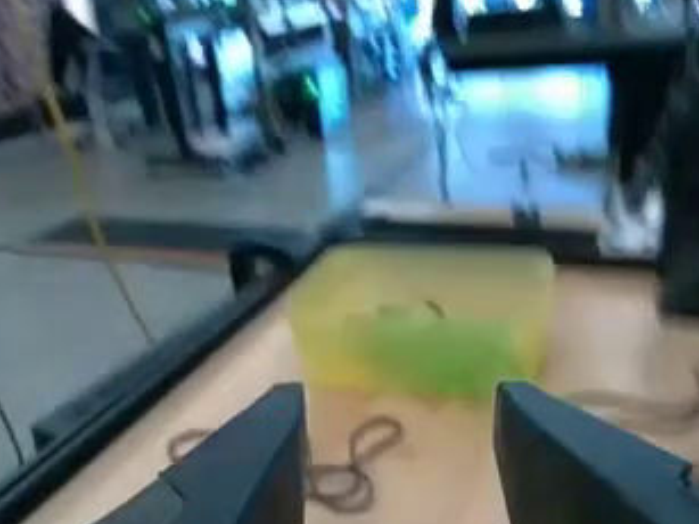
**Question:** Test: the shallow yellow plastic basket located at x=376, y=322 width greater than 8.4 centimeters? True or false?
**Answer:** true

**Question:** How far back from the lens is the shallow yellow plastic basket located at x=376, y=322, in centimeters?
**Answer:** 51.5 centimeters

